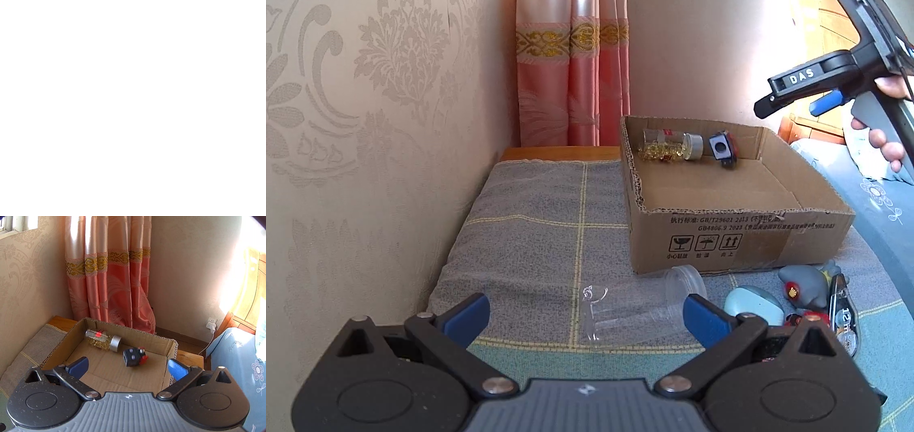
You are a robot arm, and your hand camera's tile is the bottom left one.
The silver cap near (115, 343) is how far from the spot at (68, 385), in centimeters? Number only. 23.7
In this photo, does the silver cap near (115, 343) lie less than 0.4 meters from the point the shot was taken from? yep
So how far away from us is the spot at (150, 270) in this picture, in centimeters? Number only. 82.4
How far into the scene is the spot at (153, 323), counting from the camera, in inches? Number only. 35.9
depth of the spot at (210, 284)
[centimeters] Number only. 73.0
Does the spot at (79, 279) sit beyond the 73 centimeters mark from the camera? nope
